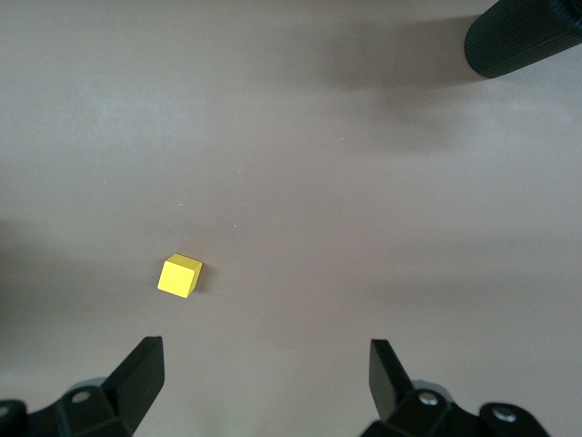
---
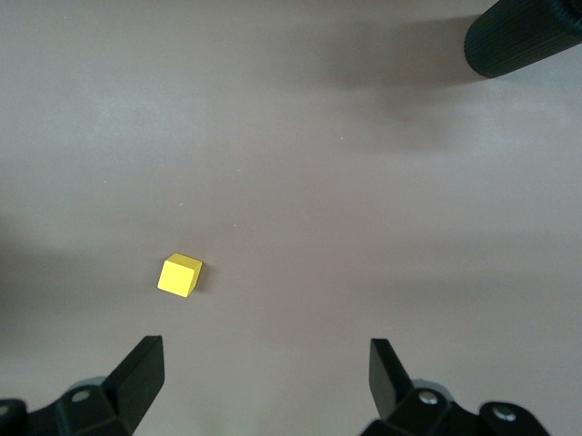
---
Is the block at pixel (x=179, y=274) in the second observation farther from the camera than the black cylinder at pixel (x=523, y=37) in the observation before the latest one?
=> Yes
